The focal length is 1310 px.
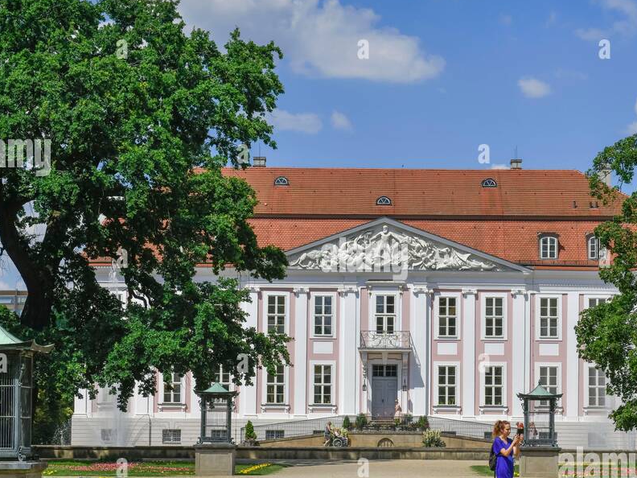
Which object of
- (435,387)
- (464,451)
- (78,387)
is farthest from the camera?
(435,387)

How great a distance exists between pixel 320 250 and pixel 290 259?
152cm

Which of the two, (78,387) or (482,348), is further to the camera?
(482,348)

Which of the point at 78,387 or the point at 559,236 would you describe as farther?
the point at 559,236

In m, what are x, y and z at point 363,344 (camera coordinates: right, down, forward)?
(2.18, 5.14, 63.99)

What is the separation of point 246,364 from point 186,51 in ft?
32.4

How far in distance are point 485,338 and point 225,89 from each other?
28.6 meters

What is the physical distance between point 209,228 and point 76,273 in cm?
505

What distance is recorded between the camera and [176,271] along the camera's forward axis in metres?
39.0

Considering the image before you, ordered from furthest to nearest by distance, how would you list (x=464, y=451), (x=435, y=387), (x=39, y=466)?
(x=435, y=387) > (x=464, y=451) > (x=39, y=466)

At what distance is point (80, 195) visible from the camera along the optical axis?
36.9 m

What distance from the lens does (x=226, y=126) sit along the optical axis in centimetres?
4034

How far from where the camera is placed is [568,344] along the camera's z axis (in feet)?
212

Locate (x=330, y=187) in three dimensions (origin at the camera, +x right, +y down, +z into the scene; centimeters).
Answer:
(61, -270, 6858)

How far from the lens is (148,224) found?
38.4 metres

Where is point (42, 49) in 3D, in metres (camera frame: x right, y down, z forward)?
(-7.93, -5.43, 38.27)

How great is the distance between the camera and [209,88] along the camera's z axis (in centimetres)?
3950

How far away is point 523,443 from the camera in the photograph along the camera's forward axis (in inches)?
1485

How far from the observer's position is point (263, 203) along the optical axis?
2627 inches

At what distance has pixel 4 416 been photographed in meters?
17.7

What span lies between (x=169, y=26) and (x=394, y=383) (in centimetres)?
2839

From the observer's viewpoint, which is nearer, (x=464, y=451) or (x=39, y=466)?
(x=39, y=466)

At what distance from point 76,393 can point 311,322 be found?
1131 inches
